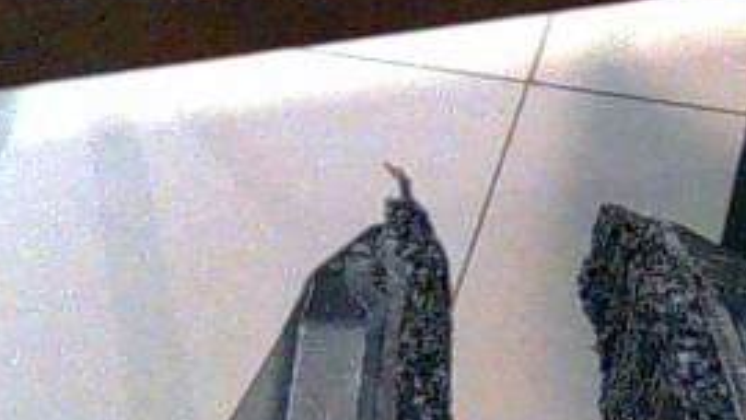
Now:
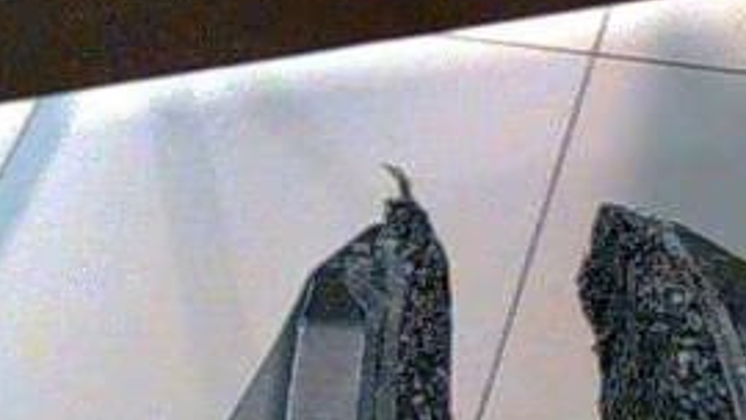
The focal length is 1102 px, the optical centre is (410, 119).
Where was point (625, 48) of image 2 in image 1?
[559, 77]
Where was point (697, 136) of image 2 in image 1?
[626, 164]
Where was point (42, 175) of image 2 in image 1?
out of view
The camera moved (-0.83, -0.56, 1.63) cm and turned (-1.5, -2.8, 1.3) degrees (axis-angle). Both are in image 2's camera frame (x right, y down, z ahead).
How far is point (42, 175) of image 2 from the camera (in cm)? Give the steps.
Same point in image 1: out of view, so can't triangulate
Depth ≈ 115.4 cm
